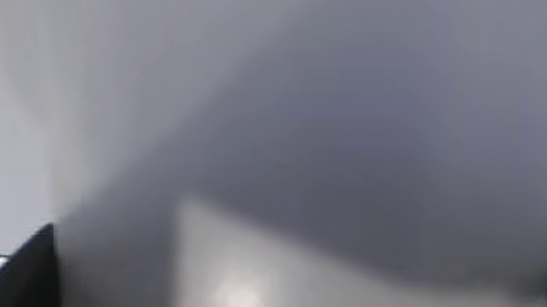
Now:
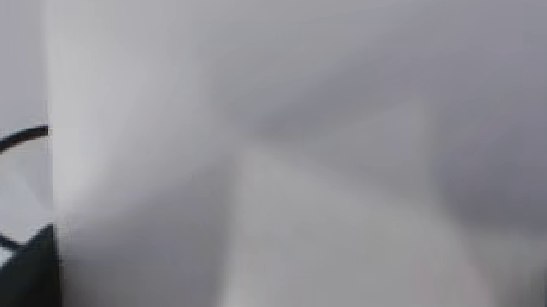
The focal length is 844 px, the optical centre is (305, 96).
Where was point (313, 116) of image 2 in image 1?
out of view
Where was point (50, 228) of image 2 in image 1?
on the gripper
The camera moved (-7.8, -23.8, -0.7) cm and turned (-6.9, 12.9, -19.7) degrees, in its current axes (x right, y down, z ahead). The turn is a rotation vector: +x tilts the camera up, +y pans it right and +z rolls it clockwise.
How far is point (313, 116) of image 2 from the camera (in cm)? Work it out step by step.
In image 1: out of view, so can't triangulate
Estimated depth ≈ 10.0 cm
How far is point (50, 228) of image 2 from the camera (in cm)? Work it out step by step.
In image 1: it moves with the camera, so can't triangulate
Estimated depth ≈ 11.2 cm
